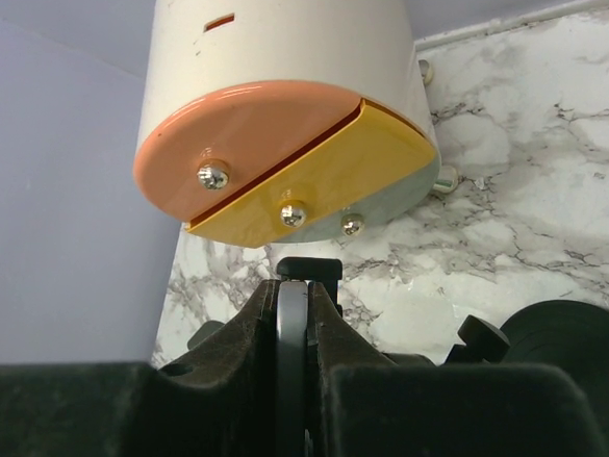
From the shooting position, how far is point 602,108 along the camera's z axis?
0.987ft

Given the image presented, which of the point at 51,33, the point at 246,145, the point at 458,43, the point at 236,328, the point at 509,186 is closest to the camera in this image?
the point at 236,328

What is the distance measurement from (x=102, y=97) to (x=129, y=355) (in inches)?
19.67

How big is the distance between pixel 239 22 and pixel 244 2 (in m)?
0.017

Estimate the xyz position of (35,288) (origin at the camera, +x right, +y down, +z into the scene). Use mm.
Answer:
(-466, 105, 706)

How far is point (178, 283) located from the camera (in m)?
0.767

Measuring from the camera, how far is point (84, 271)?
753 millimetres

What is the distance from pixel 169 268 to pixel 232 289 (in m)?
0.288

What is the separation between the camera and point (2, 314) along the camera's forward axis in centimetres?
67.9

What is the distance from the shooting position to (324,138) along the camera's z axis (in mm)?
262

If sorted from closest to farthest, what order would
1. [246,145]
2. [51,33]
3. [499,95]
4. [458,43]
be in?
1. [246,145]
2. [499,95]
3. [458,43]
4. [51,33]

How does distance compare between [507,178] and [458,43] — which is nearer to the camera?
[507,178]

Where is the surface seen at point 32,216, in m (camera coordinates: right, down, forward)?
(-0.462, -0.021, 0.695)

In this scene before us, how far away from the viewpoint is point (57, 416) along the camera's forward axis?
0.031 m

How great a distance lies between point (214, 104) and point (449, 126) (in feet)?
0.829

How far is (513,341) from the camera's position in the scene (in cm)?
30.1

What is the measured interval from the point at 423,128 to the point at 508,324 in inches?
6.44

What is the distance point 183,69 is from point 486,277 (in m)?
0.282

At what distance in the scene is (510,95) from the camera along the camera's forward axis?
0.357 metres

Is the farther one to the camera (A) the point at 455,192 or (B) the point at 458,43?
(B) the point at 458,43

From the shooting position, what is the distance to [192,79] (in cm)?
24.9

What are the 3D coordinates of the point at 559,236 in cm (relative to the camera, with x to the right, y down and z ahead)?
(19.4, 0.6, 30.5)

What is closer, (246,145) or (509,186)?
(246,145)
